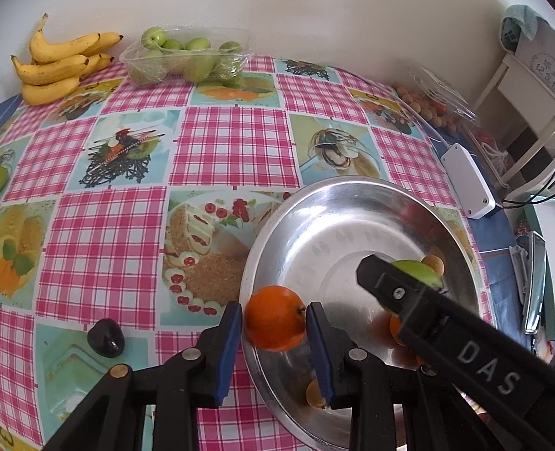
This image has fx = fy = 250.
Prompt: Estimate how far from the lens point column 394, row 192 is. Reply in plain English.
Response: The depth is 8.3 in.

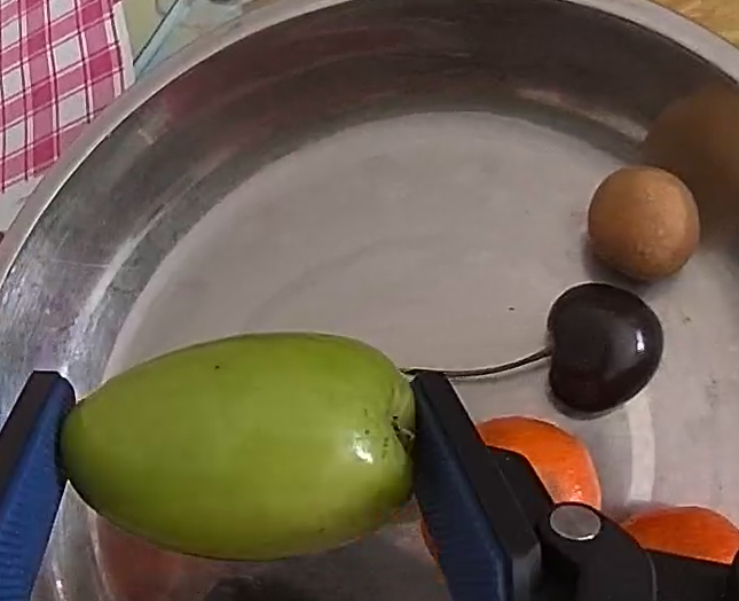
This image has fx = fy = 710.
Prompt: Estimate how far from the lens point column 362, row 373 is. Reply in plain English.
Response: The depth is 4.2 in.

